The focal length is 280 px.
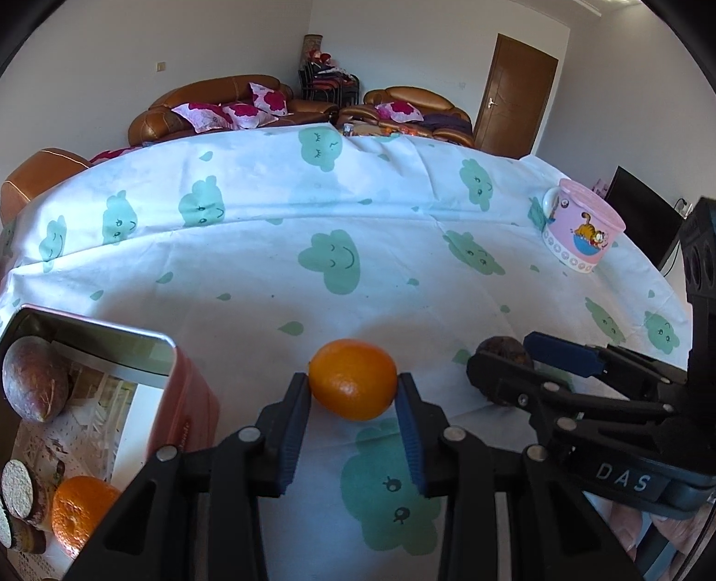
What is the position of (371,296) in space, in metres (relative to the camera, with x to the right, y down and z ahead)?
(0.008, 0.004, 0.183)

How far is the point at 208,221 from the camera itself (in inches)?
8.79

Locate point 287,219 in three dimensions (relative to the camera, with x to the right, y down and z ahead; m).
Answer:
(-0.060, -0.062, 0.233)

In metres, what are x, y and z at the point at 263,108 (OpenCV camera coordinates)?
(-0.877, -1.743, 2.160)

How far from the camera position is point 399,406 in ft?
0.349

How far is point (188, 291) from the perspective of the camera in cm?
16.2

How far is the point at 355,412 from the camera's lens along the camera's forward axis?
106 mm

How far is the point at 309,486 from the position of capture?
0.097 metres

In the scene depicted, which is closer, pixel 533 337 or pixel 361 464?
pixel 361 464

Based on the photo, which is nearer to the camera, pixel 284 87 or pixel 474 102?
pixel 284 87

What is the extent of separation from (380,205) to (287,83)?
3.814 meters

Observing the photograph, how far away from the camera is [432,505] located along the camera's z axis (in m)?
0.095

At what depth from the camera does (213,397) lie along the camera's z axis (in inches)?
4.25

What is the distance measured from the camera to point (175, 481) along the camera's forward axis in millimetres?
49

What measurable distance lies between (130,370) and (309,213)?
0.618ft

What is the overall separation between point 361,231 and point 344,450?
0.172 m

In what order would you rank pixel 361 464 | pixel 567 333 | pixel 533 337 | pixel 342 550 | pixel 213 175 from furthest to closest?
pixel 213 175 → pixel 567 333 → pixel 533 337 → pixel 361 464 → pixel 342 550

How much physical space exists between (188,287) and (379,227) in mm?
162

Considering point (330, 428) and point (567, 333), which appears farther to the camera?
point (567, 333)

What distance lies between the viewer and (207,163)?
215 millimetres

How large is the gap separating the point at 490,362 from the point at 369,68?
421.4cm

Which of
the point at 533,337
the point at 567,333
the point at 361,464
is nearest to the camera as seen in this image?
the point at 361,464

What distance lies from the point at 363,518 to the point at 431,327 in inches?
4.57
